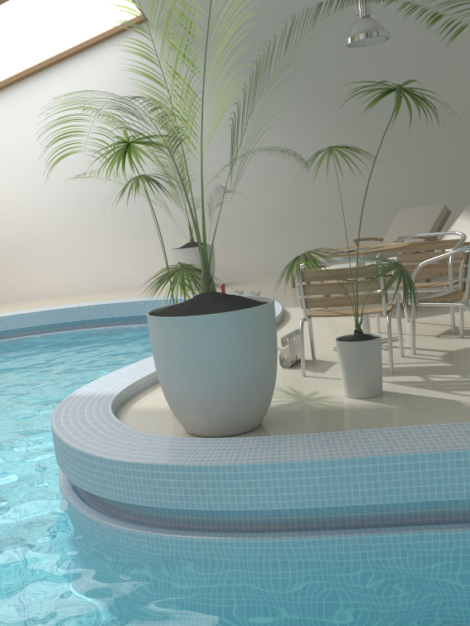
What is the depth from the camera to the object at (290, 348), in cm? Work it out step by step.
Edge pixels: (289, 332), (290, 367)
Actual size across the line of sight ≈ 24.1 cm
Size in pixels = √((290 - 289)² + (367 - 332)²) = 35 px
Focal length ≈ 740 px
Depth = focal length × actual size / size in pixels = 740 × 24.1 / 35 = 509.5 cm
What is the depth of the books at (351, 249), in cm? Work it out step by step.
Edge pixels: (329, 250), (369, 247)
Actual size across the line of sight ≈ 28.6 cm
Size in pixels = √((369 - 329)² + (250 - 247)²) = 40 px
Depth = focal length × actual size / size in pixels = 740 × 28.6 / 40 = 529.1 cm
